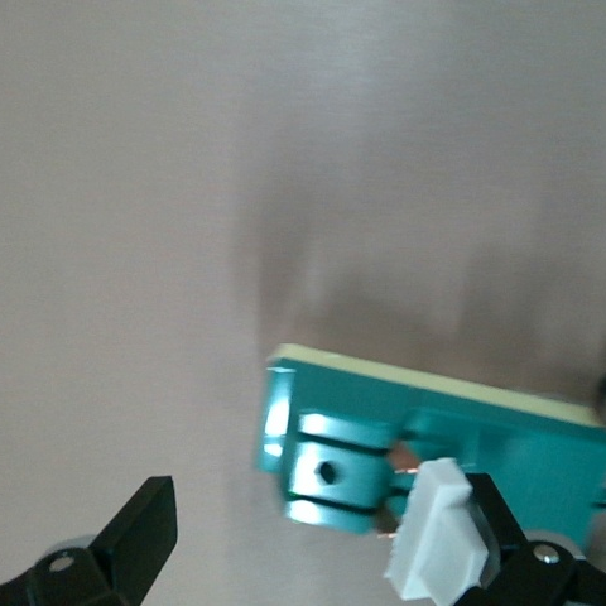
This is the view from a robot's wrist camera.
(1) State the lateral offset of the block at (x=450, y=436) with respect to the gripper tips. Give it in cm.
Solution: 4.2 to the right
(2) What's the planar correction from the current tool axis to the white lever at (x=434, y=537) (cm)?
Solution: 3.4 to the right / 0.2 down
